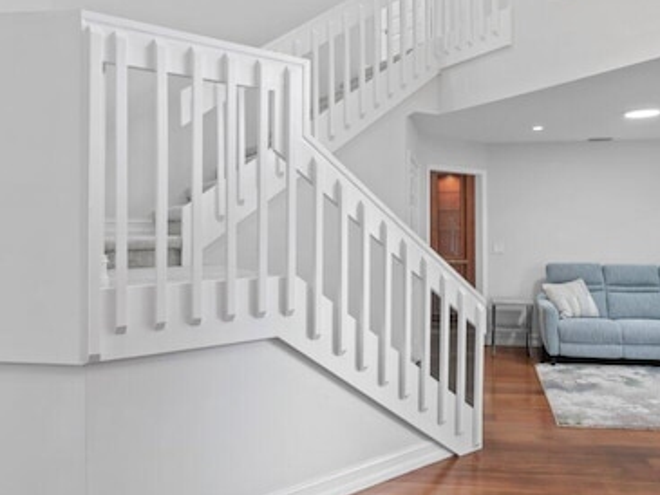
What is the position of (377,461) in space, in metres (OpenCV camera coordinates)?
(0.27, 1.13, 3.05)

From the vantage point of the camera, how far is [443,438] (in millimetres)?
3274

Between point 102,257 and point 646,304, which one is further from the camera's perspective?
point 646,304

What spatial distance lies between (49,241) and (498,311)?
4.95 m

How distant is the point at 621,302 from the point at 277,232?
3872mm

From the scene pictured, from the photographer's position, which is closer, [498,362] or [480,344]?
[480,344]

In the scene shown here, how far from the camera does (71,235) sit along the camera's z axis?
87.2 inches

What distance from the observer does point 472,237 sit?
6.59 m

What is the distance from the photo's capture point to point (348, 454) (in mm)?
2957

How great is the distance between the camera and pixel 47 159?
7.29 feet

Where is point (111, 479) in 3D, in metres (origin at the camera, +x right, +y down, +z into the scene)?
(-0.79, 0.86, 2.32)

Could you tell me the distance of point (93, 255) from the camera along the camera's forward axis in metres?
2.21

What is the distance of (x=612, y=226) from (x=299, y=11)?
162 inches

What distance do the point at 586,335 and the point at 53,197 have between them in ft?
15.4

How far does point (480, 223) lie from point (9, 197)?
16.9 feet

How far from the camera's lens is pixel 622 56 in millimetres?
3035

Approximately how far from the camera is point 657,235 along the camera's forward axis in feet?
19.4

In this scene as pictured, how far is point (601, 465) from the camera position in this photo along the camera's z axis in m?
3.08

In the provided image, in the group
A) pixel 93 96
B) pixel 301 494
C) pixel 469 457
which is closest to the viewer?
pixel 93 96

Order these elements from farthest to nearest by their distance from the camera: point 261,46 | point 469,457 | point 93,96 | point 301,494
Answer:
point 261,46
point 469,457
point 301,494
point 93,96

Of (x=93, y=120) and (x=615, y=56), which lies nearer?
(x=93, y=120)

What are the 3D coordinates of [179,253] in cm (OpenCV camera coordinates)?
(-79, 3, 326)

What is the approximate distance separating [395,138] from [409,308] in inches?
80.1
